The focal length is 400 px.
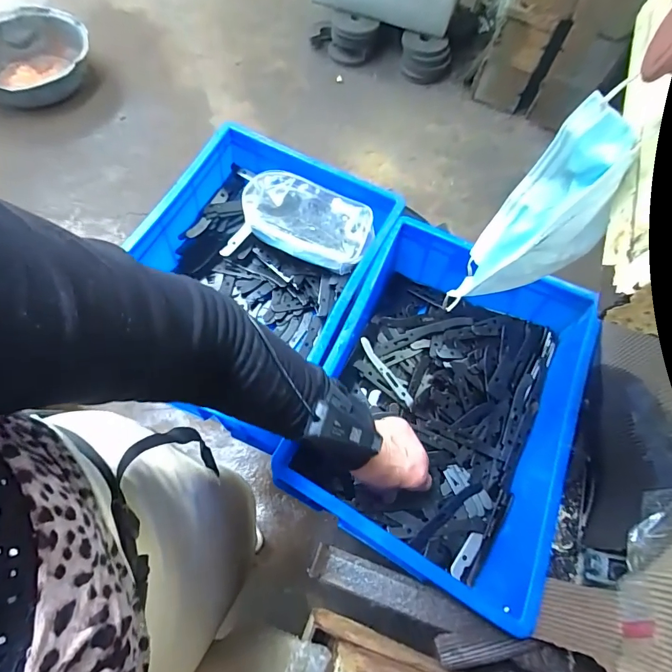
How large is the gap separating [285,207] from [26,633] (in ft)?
1.89

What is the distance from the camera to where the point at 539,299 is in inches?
22.93

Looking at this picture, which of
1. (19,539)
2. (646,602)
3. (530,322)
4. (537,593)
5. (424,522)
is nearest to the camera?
(19,539)

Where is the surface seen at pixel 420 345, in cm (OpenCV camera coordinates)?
(12.6, 1.4, 60.5)

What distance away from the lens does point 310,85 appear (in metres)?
1.86

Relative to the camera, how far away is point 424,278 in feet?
2.19

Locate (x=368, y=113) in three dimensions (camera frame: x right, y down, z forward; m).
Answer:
(0.144, -0.992, 1.804)

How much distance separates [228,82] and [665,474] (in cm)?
216.2

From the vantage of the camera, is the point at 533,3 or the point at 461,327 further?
the point at 533,3

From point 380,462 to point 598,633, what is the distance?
22.7 cm

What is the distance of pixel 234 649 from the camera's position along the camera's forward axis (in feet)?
1.59

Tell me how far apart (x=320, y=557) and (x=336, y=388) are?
231 millimetres

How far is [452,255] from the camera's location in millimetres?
603

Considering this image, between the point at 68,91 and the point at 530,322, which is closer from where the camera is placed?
the point at 530,322

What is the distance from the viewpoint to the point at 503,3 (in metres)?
1.86

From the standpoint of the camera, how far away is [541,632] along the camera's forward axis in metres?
0.39

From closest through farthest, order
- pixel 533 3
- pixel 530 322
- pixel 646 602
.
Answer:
pixel 646 602
pixel 530 322
pixel 533 3

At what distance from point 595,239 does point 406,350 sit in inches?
13.44

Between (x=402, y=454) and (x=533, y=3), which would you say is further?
(x=533, y=3)

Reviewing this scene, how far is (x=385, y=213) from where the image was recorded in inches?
24.76

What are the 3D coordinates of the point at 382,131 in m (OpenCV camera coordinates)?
(0.203, -0.889, 1.761)

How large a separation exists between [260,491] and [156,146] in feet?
4.75

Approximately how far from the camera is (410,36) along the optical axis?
182.8 centimetres
